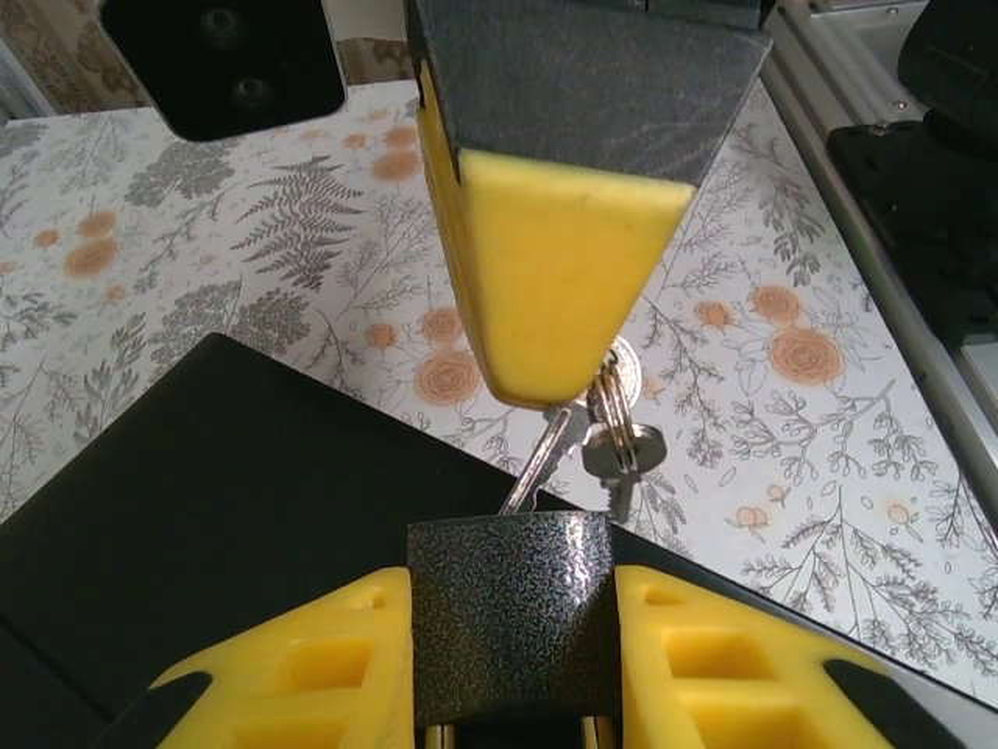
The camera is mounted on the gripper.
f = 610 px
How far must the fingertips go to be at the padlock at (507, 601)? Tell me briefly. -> The separation between the fingertips and the padlock at (507, 601) measures 8 millimeters.
